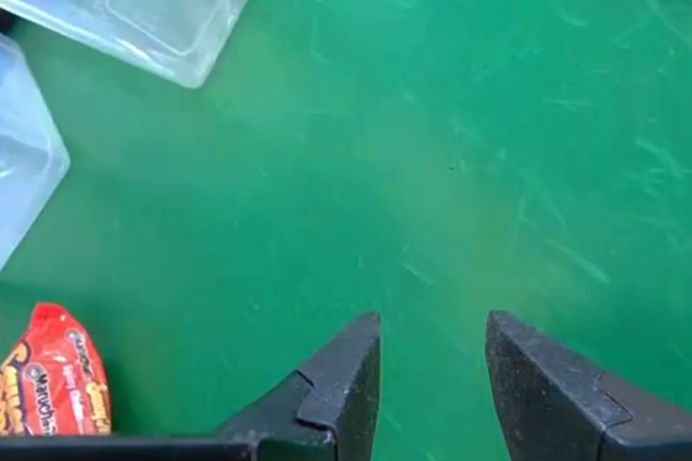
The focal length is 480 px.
What's the left-right and up-down distance between where the gripper is pointing and the beef packet @ (44, 397) (metres)? 0.226 metres left / 0.124 metres down
What advance is still needed to bring the fingertips level with the beef packet @ (44, 397) (metres)? 0.139 metres
